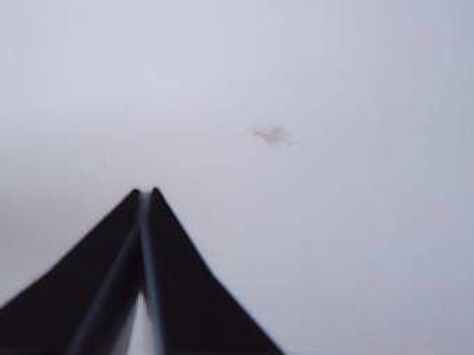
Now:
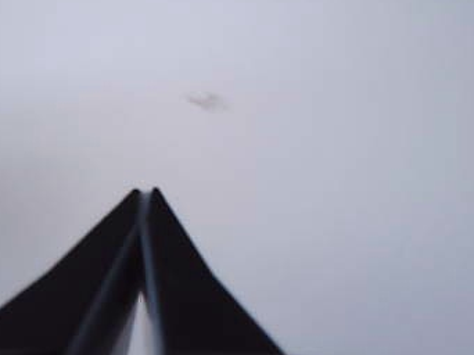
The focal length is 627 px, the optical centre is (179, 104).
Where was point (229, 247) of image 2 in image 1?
[293, 277]
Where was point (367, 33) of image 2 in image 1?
[433, 63]
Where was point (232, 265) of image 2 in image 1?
[296, 295]
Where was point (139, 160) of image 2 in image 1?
[209, 184]
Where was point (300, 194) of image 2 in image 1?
[361, 228]
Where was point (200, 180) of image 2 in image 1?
[266, 209]
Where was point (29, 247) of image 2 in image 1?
hidden
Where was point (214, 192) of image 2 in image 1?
[279, 221]
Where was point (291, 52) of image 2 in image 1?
[356, 79]
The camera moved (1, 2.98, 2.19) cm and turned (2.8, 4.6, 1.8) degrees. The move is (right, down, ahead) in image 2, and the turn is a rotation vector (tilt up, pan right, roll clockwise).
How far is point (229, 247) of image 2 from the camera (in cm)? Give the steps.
In image 1: (293, 277)
Lens distortion: small
With the camera's turn undone = (293, 277) rotated by (-2.8, -4.6, -1.8) degrees = (249, 305)
Shift in y = 305 − 247 = 58 px
Pixels from centre = 305 − 104 = 201 px
Depth = (focal length × move down − pixels from centre × move ahead) / shift = (627 × 2.98 − 201 × 2.19) / 58 = (1868.46 − 440.19) / 58 = 1428.27 / 58 = 24.6 cm
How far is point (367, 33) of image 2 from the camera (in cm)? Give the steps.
In image 1: (433, 63)
Lens distortion: small
With the camera's turn undone = (433, 63) rotated by (-2.8, -4.6, -1.8) degrees = (375, 88)
Shift in y = 88 − 33 = 55 px
Pixels from centre = 88 − 104 = -16 px
Depth = (focal length × move down − pixels from centre × move ahead) / shift = (627 × 2.98 − (-16) × 2.19) / 55 = (1868.46 − (-35.04)) / 55 = 1903.5 / 55 = 34.6 cm
